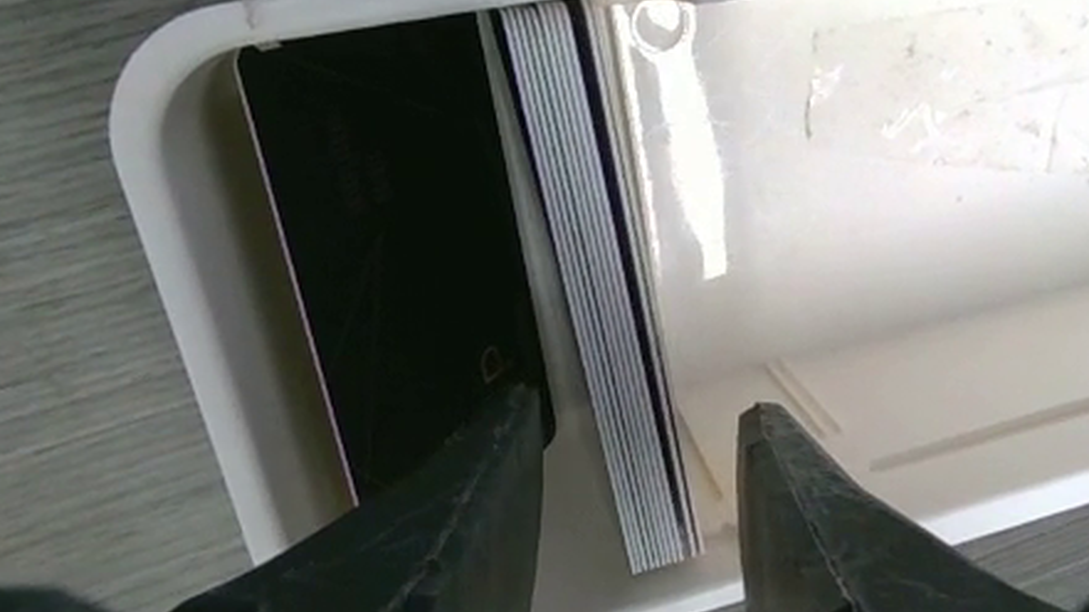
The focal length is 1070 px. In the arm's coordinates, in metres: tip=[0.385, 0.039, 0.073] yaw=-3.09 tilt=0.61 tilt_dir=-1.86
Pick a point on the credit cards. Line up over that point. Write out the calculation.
Credit cards: pixel (593, 250)
Spot straight below the gripper: (631, 410)
Gap right in the picture ≈ -0.006 m
Gap up in the picture ≈ 0.023 m
Picture right, in the arm's axes = (cos(yaw), sin(yaw)) = (cos(-3.09), sin(-3.09)) = (-0.999, -0.052)
Picture up, in the arm's axes = (-sin(yaw), cos(yaw)) = (0.052, -0.999)
Move = gap right × picture right + gap up × picture up = -0.006 × (-0.999, -0.052) + 0.023 × (0.052, -0.999) = (0.007, -0.023) m
Target = tip + move = (0.385, 0.039) + (0.007, -0.023) = (0.392, 0.016) m
Distance to move = √(0.007² + (-0.023)²) = 0.024 m
Lined up to begin with (within 0.02 m)? 0.024 ≥ 0.02, so no
